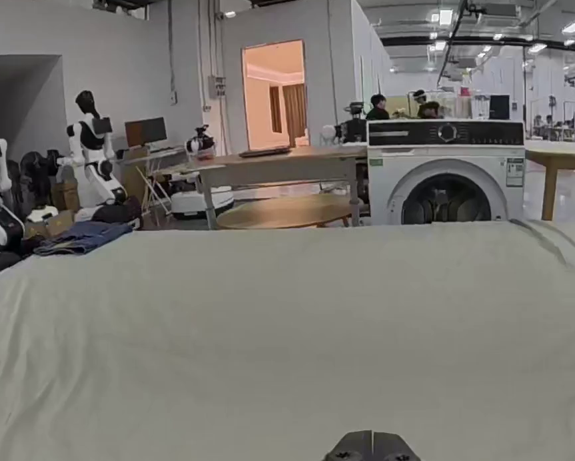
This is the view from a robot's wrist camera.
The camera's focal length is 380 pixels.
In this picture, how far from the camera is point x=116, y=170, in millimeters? 4797 mm
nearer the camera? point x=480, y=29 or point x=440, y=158 point x=440, y=158
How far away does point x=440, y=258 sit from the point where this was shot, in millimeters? 688 mm
